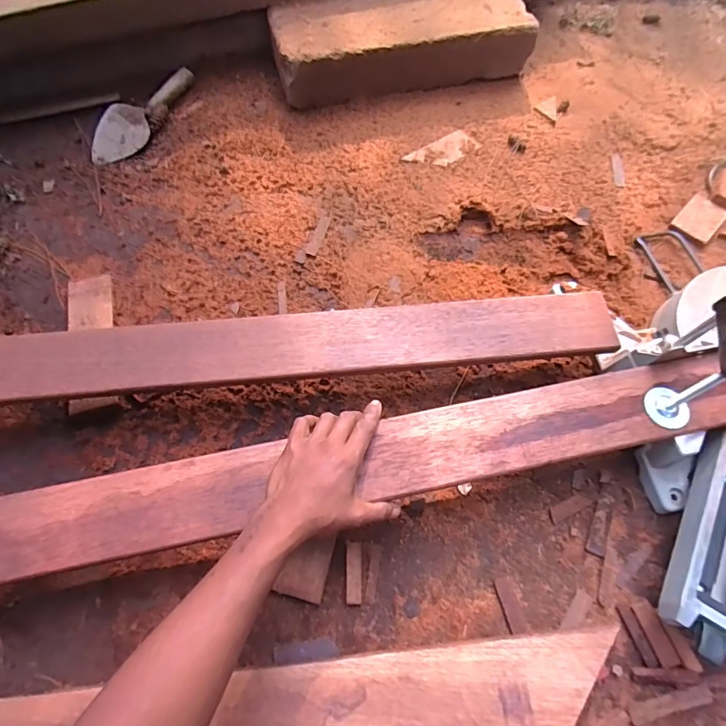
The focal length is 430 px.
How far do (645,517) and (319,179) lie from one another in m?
0.713

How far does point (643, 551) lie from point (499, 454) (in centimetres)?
23.6

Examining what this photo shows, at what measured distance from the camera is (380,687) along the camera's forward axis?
0.456 meters

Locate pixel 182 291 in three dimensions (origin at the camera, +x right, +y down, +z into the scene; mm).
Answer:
(-283, -113, 671)

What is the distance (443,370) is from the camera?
2.040ft

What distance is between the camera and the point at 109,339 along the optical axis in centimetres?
53.5

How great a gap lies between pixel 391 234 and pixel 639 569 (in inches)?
22.92

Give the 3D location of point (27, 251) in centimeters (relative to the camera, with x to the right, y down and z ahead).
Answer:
(-53.6, -17.9, 68.4)

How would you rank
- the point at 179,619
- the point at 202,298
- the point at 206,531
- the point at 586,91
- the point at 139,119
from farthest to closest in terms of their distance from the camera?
1. the point at 586,91
2. the point at 139,119
3. the point at 202,298
4. the point at 206,531
5. the point at 179,619

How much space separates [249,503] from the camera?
0.450m

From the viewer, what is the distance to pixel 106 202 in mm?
726

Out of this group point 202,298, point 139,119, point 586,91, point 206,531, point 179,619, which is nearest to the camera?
point 179,619

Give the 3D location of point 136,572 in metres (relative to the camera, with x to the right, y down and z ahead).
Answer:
(-0.274, 0.254, 0.519)

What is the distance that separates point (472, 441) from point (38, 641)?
0.547 metres

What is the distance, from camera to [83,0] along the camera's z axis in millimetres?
678

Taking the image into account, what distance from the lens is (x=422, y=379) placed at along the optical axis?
0.617m

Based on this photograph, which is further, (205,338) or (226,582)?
(205,338)

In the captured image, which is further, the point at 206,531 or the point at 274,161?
the point at 274,161

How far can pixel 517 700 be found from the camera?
0.450 metres

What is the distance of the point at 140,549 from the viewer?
44.2 centimetres

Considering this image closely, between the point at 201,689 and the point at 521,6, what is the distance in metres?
1.135

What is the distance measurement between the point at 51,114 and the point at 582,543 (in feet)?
3.541

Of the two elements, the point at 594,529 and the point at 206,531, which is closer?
the point at 206,531
